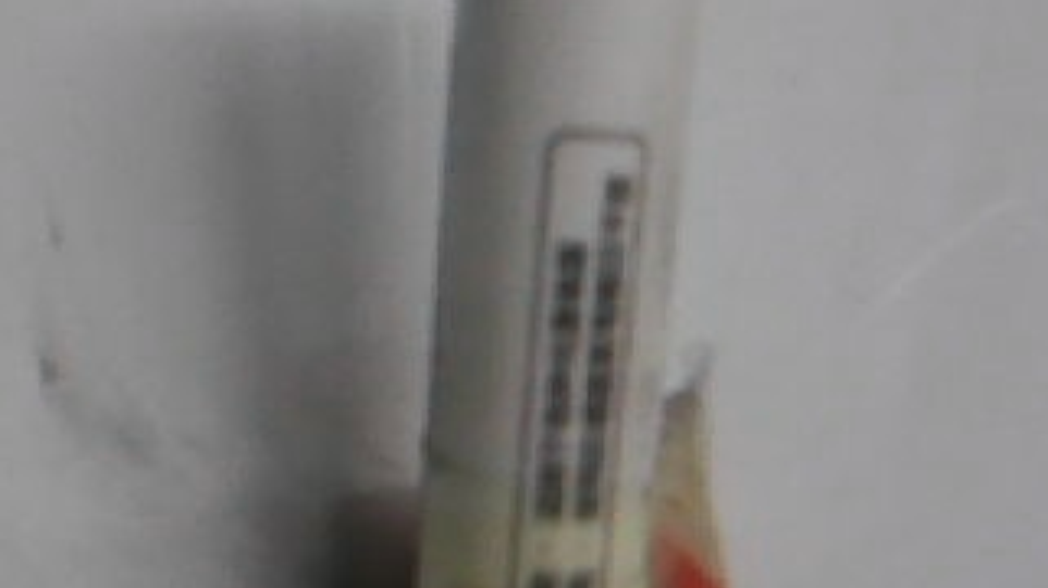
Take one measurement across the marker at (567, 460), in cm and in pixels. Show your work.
Physical span ≈ 1.3 cm
Edges: (424, 450), (652, 467)
Span in the image = sqrt((652 - 424)^2 + (467 - 450)^2) = 229 px
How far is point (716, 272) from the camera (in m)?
0.12
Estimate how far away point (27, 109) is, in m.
0.10
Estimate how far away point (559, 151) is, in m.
0.08
